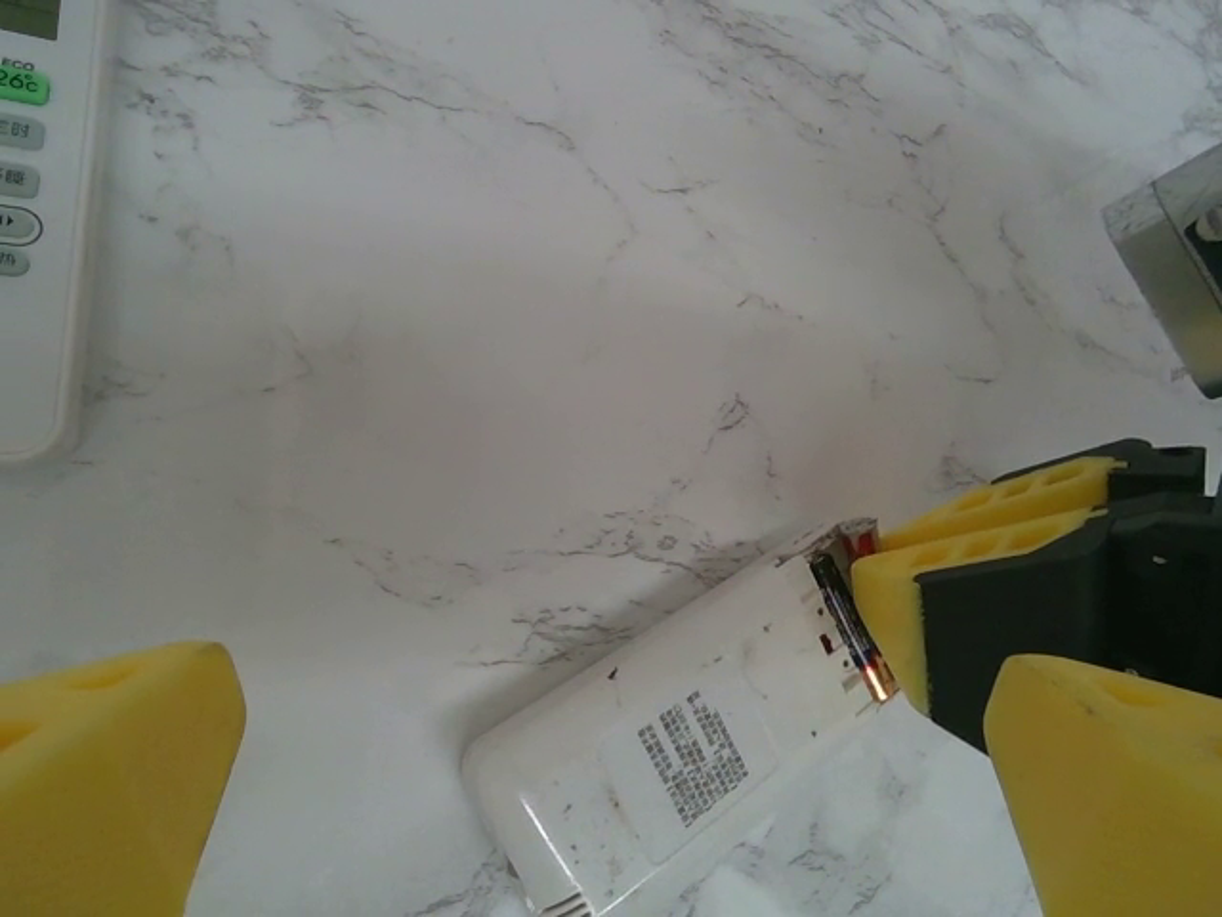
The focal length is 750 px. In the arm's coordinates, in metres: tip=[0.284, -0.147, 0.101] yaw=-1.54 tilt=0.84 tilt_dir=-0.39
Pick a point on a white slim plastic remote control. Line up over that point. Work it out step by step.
White slim plastic remote control: pixel (52, 39)
Where the gripper would land: (457, 661)
Gap right in the picture ~ -0.095 m
Gap up in the picture ~ 0.125 m
Picture right, in the arm's axes = (cos(yaw), sin(yaw)) = (cos(-1.54), sin(-1.54)) = (0.031, -1.000)
Picture up, in the arm's axes = (-sin(yaw), cos(yaw)) = (1.000, 0.031)
Move = gap right * picture right + gap up * picture up = -0.095 * (0.031, -1.000) + 0.125 * (1.000, 0.031) = (0.122, 0.099) m
Goal = tip + move = (0.284, -0.147) + (0.122, 0.099) = (0.406, -0.048) m
Length of the move = sqrt(0.122**2 + 0.099**2) = 0.157 m
Lined up already (within 0.02 m)? 0.157 >= 0.02, so no
